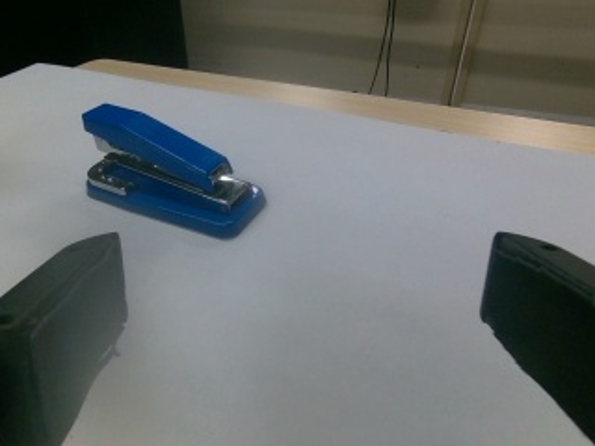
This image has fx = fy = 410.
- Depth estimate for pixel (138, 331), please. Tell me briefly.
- The distance between the lens and pixel (138, 331) is 19.7 centimetres.
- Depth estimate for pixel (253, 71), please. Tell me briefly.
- The distance between the lens and pixel (253, 71) is 157.2 centimetres.
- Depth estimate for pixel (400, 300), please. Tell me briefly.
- The distance between the lens and pixel (400, 300) is 21.1 centimetres.
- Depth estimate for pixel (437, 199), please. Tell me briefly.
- The distance between the lens and pixel (437, 199) is 27.6 centimetres.
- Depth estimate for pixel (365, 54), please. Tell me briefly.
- The distance between the lens and pixel (365, 54) is 138.6 centimetres.
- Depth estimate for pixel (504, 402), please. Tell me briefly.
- The distance between the lens and pixel (504, 402) is 17.0 centimetres.
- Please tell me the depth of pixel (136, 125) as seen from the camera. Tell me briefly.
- In camera coordinates, pixel (136, 125) has a depth of 25.7 centimetres.
